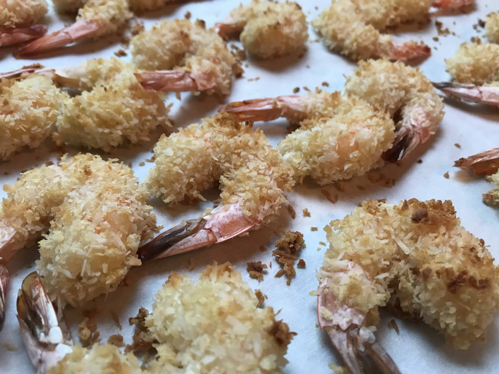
camera range to the shrimp tail at (x=62, y=37): 0.224 m
the shrimp tail at (x=62, y=37) longest dimension: 0.039 m
